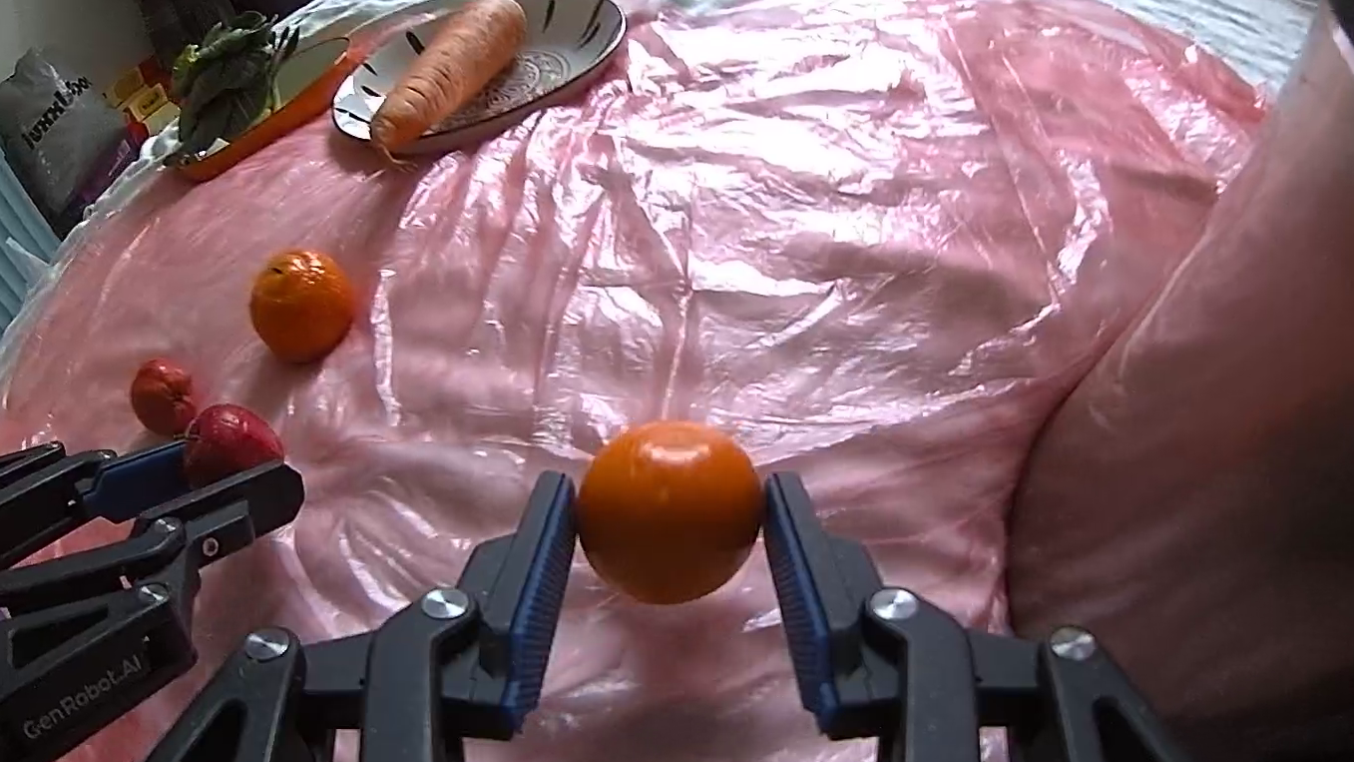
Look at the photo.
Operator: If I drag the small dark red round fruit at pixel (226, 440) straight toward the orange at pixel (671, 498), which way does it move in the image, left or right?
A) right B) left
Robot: A
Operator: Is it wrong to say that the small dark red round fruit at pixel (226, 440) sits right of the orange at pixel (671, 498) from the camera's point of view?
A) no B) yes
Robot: B
